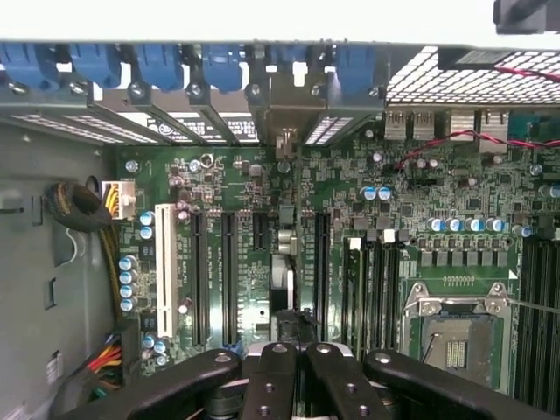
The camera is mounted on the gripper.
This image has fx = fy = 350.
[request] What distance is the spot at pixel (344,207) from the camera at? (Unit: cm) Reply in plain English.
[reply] The z-distance from the camera to the spot at pixel (344,207) is 23.1 cm.
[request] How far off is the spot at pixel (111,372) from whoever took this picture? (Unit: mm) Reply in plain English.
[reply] Looking through the camera, the spot at pixel (111,372) is about 207 mm away.
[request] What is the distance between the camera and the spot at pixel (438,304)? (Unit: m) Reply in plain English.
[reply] Looking through the camera, the spot at pixel (438,304) is about 0.233 m away.
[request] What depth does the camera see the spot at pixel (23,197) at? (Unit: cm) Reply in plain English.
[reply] Looking through the camera, the spot at pixel (23,197) is about 15.3 cm away.
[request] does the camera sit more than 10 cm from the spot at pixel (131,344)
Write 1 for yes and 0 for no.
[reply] 1
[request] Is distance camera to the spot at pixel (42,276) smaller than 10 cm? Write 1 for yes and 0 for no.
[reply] 0
